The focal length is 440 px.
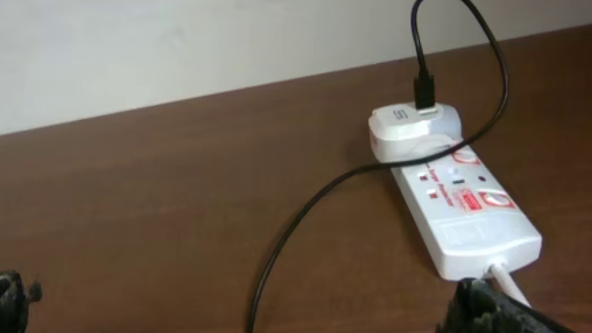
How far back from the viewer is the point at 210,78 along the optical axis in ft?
2.000

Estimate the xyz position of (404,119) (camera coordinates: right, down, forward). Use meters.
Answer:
(0.087, -0.039, 0.374)

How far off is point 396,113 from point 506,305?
0.307 meters

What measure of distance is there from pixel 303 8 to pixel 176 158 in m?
0.258

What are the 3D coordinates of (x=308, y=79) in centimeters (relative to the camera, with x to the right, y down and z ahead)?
(1.6, -12.0, 61.4)

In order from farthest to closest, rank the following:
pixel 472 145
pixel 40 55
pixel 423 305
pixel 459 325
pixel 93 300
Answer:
pixel 40 55 → pixel 472 145 → pixel 93 300 → pixel 423 305 → pixel 459 325

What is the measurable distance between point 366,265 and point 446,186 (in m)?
0.086

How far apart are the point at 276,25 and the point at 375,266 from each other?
14.58 inches

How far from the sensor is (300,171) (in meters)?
0.436

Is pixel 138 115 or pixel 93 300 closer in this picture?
pixel 93 300

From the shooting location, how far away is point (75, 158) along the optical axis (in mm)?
526

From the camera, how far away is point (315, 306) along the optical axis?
0.306 metres

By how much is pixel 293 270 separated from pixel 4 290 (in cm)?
26.2

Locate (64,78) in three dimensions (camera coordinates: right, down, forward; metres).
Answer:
(-0.328, -0.124, 0.586)

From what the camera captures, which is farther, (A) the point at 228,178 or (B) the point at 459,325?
(A) the point at 228,178

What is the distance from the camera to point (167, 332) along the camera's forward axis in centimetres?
30.2

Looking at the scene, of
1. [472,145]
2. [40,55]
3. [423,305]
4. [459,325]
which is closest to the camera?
[459,325]

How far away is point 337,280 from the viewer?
321 millimetres

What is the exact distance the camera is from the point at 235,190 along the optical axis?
425 millimetres

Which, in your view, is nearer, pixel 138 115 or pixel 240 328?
pixel 240 328

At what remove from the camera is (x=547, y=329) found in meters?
0.076

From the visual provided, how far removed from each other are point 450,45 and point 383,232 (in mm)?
374

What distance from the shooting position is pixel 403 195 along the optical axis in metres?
0.372
